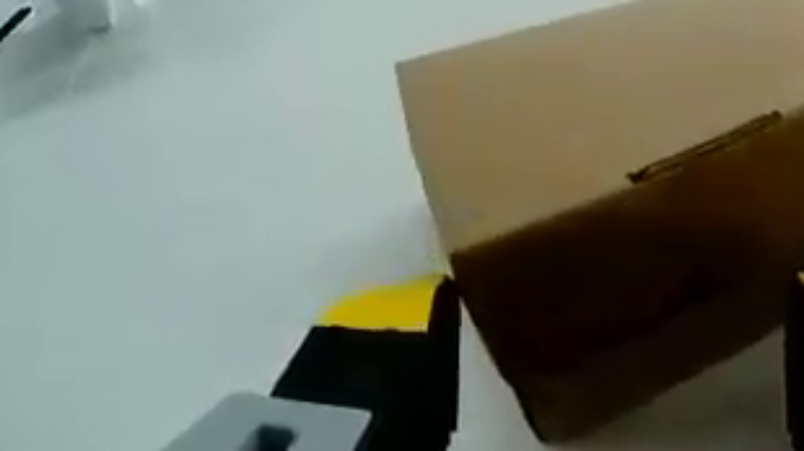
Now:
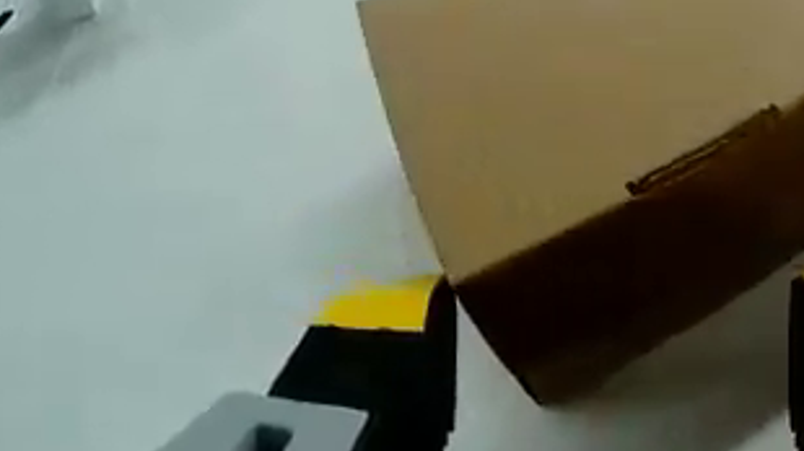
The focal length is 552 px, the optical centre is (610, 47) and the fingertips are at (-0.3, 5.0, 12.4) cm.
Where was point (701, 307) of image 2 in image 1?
[707, 354]
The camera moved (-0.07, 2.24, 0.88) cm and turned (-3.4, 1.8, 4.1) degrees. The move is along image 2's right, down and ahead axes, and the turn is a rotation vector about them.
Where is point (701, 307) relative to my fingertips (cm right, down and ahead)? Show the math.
Match in image 1: (707, 354)
Lens distortion: too large to triangulate
Depth ≈ 19.2 cm
Right of the camera ≈ 3.5 cm
Down from the camera ≈ 9.9 cm
Offset = (right, down, depth) − fingertips = (3.5, 9.9, 19.2) − (-0.3, 5.0, 12.4) = (3.8, 4.9, 6.8) cm
Between the fingers? no
